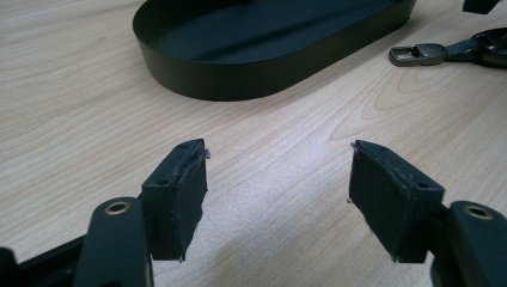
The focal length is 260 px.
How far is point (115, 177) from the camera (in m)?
0.145
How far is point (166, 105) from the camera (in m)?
0.183
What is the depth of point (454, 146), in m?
0.156
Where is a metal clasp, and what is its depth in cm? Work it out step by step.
Location: (423, 54)
Endpoints: (389, 56), (446, 53)
Apparent size = sqrt((446 - 389)^2 + (56 - 53)^2) = 57 px
Real size ≈ 4.3 cm
Distance = focal length * real size / apparent size = 260 * 4.3 / 57 = 19.6 cm
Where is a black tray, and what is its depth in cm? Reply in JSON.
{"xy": [230, 50], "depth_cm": 22.5}
